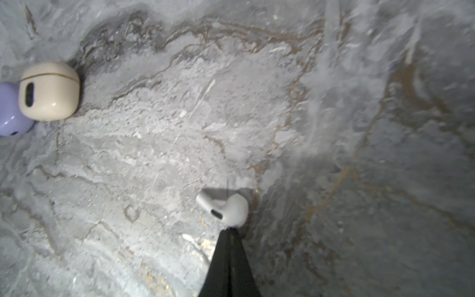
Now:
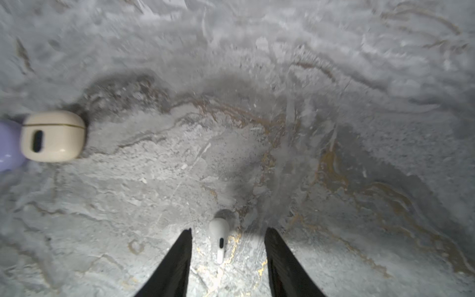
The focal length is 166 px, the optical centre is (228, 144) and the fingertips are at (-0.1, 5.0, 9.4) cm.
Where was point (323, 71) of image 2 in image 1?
out of view
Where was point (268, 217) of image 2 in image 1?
[298, 175]
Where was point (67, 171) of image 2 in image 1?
[67, 132]
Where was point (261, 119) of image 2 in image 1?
[284, 34]
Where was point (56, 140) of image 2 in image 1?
[46, 92]
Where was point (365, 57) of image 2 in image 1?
out of view
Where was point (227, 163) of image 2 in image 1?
[238, 103]
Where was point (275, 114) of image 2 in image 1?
[308, 22]
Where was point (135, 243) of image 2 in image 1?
[130, 208]
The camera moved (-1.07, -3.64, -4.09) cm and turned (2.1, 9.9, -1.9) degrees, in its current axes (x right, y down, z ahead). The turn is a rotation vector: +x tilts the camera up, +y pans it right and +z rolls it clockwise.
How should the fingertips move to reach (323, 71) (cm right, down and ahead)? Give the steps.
Same point in image 1: out of view, so can't triangulate
Depth ≈ 14.6 cm
Right of the camera ≈ 8.4 cm
Down from the camera ≈ -6.0 cm
Offset = (right, down, depth) - fingertips = (8.4, -6.0, 14.6) - (-0.1, 5.0, 9.4) = (8.5, -11.0, 5.2) cm
Between the fingers? no
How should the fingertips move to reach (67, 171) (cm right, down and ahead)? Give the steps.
Same point in image 1: (67, 132)
Lens distortion: small
Without the rotation = (67, 132) rotated by (-2.1, -9.9, 1.9) degrees = (1, 129)
Disparity in x = 1 - 67 = -66 px
Pixels from centre = 1 - 228 = -227 px
Depth = (focal length × move right - pixels from centre × move ahead) / disparity = (166 × (-1.07) - (-227) × (-4.09)) / (-66) = (-177.62 - 928.43) / (-66) = -1106.05 / (-66) = 16.8 cm
Right of the camera = (x - centre x) × depth / focal length = (67 - 228) × 16.8 / 166 = -16.3 cm
Down from the camera = (y - centre y) × depth / focal length = (171 - 144) × 16.8 / 166 = 2.7 cm
Offset = (right, down, depth) - fingertips = (-16.3, 2.7, 16.8) - (-0.1, 5.0, 9.4) = (-16.2, -2.3, 7.4) cm
Between the fingers? no
